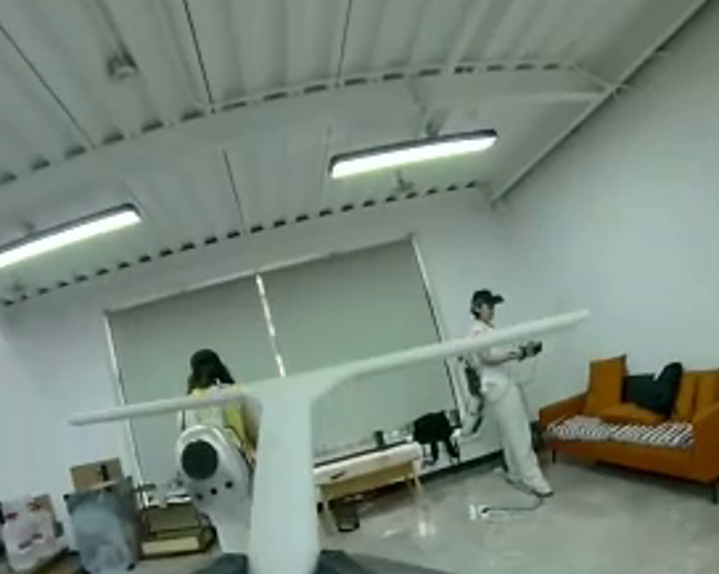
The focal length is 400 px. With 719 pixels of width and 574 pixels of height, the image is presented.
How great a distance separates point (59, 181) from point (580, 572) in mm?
3630

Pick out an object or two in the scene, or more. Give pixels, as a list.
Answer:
- squeegee [278,472]

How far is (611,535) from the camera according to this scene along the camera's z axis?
6.301 feet

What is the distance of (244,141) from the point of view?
2244mm

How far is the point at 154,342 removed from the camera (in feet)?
12.553

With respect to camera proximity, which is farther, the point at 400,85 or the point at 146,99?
the point at 400,85

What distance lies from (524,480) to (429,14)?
322.2cm

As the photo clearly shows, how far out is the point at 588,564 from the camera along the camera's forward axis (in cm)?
171.3

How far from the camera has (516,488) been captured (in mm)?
3082

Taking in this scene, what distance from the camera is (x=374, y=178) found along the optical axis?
148.43 inches

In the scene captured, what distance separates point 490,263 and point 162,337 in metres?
3.696

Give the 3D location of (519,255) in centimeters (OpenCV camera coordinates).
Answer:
(178.5, -37.9, 449.3)

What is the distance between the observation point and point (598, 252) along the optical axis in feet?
11.192

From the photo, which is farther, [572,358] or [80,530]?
[572,358]

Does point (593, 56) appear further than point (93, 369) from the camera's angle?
No

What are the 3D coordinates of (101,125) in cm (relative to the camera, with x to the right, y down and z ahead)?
(-138.4, -96.1, 191.4)

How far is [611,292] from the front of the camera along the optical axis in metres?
3.337

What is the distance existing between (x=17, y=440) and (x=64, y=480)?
742 mm
